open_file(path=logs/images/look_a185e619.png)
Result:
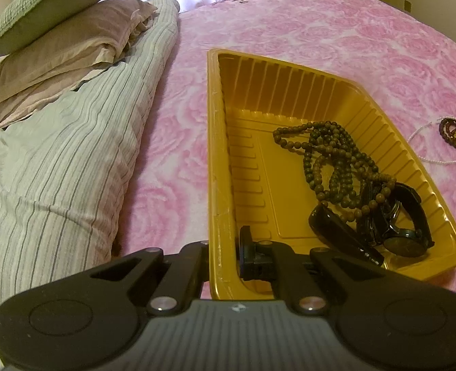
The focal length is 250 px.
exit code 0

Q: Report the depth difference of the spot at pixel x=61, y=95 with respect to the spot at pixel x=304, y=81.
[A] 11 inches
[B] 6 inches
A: B
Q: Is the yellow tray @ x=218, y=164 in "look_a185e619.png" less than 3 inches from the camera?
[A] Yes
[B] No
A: B
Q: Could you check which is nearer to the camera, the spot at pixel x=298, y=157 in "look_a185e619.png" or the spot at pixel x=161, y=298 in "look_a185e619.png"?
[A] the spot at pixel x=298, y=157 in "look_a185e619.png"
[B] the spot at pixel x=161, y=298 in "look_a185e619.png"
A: B
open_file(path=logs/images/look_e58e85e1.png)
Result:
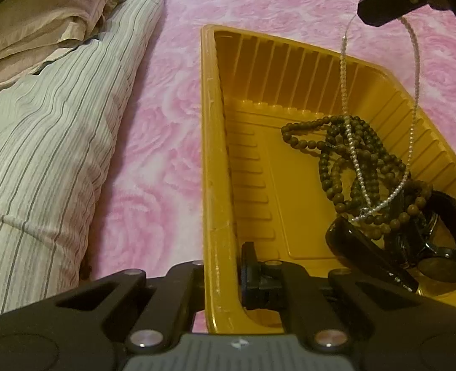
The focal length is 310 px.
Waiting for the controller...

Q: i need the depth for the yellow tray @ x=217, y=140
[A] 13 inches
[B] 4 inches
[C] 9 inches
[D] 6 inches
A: D
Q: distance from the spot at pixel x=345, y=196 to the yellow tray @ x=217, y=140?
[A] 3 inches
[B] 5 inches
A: B
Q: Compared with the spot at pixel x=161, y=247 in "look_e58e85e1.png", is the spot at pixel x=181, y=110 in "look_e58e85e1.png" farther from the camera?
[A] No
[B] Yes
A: B
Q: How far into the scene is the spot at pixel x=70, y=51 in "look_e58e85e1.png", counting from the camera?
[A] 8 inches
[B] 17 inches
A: B
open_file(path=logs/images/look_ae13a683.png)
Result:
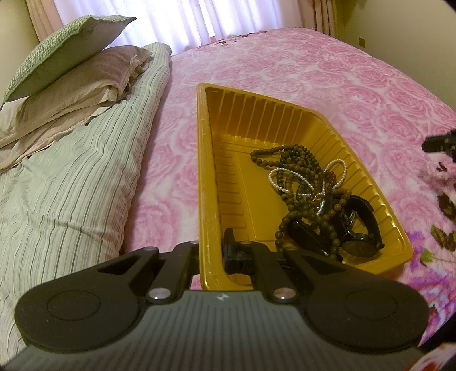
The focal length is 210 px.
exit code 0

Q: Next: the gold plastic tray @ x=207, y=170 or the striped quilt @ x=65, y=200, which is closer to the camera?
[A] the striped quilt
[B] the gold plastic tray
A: B
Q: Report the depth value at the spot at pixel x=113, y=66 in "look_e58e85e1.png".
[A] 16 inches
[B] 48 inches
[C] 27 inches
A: A
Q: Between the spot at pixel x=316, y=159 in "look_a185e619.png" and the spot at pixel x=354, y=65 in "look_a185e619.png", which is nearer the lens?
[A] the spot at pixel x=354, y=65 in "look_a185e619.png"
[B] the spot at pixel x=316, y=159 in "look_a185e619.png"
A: B
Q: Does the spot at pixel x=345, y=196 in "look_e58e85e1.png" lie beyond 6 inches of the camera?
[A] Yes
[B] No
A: A
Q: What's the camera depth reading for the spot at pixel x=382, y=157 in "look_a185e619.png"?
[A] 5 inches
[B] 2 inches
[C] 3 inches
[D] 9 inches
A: D
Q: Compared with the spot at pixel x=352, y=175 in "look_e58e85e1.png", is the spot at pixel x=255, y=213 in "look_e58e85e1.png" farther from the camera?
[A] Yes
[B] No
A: B
